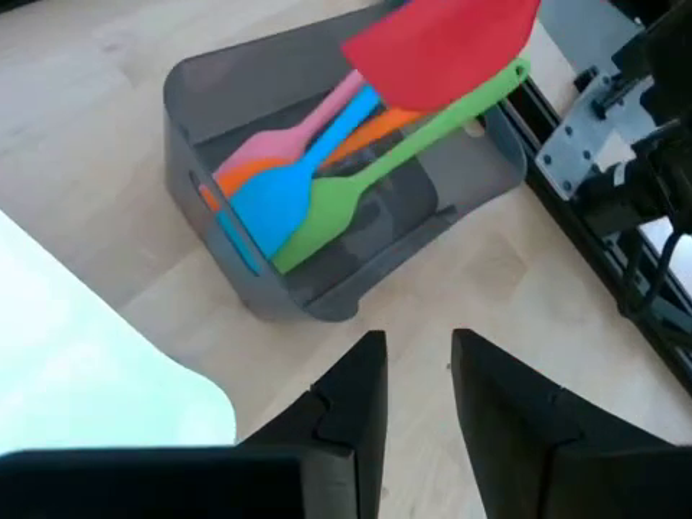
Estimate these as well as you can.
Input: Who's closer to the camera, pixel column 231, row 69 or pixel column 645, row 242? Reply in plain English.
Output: Depth-wise, of pixel column 231, row 69 and pixel column 645, row 242, the nearer is pixel column 231, row 69.
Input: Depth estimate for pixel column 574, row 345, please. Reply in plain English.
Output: Pixel column 574, row 345 has a depth from the camera of 39.1 cm.
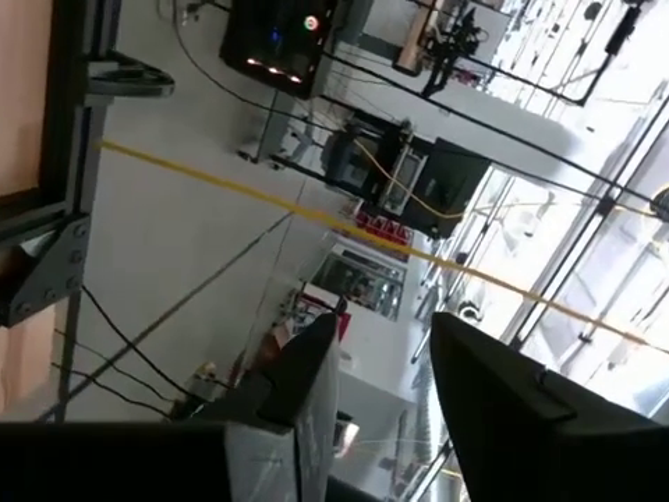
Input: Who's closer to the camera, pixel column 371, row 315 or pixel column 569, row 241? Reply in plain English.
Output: Depth-wise, of pixel column 371, row 315 and pixel column 569, row 241, the nearer is pixel column 569, row 241.
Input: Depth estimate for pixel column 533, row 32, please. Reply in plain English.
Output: Pixel column 533, row 32 has a depth from the camera of 316.0 cm.
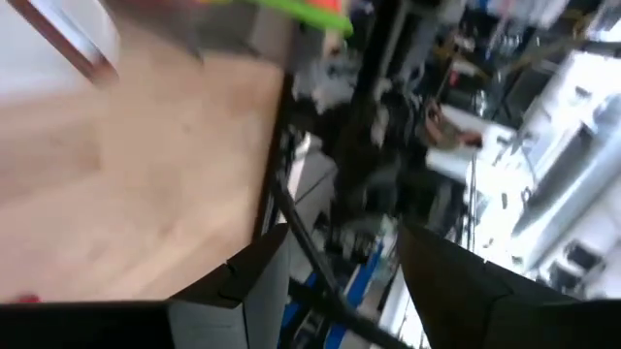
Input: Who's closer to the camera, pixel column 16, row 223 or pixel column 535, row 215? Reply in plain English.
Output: Depth-wise, of pixel column 16, row 223 and pixel column 535, row 215, the nearer is pixel column 16, row 223.
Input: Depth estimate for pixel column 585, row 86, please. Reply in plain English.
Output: Pixel column 585, row 86 has a depth from the camera of 331.0 cm.
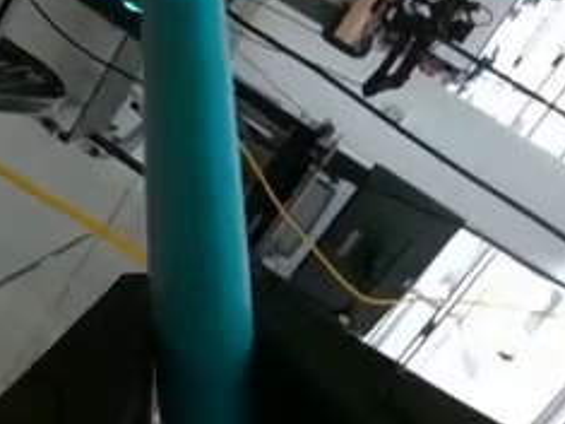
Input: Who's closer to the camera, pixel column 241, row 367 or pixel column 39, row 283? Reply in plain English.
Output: Depth-wise, of pixel column 241, row 367 and pixel column 39, row 283, the nearer is pixel column 241, row 367.
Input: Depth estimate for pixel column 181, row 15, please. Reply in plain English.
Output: Pixel column 181, row 15 has a depth from the camera of 9.0 cm.
